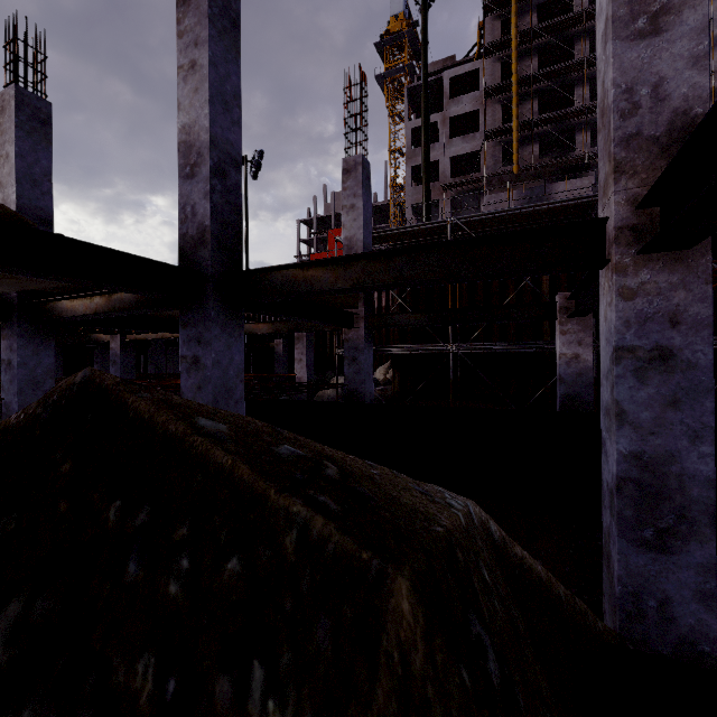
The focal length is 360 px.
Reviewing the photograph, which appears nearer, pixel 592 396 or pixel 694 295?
pixel 694 295

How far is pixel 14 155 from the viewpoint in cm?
683

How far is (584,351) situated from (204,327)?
23.2ft

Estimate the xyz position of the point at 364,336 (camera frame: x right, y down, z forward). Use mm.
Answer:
(160, -567, 9297)

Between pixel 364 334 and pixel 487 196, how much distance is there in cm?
1021

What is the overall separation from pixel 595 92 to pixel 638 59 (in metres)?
43.1

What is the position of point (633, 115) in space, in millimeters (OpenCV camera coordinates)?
(2177, -1920, 2838)

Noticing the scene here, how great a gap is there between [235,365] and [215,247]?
5.37 ft

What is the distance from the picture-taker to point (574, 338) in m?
7.32

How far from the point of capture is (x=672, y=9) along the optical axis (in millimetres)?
2734

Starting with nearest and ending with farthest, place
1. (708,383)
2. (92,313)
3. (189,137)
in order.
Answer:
(708,383), (189,137), (92,313)

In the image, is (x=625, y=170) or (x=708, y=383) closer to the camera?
(x=708, y=383)

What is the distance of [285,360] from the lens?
22766mm

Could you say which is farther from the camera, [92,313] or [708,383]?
[92,313]

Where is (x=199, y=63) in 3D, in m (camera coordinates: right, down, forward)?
(-2.12, -3.95, 4.80)

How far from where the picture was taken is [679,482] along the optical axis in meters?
2.73

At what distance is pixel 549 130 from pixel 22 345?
133ft

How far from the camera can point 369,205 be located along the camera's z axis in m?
9.66

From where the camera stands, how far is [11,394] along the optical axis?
22.6 feet

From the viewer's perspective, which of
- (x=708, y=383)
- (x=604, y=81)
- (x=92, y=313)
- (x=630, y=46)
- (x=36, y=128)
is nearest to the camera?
(x=708, y=383)

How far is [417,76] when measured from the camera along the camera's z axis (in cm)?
4175

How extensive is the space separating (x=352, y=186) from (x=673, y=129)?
25.1 feet

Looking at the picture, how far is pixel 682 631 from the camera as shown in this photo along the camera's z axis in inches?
107
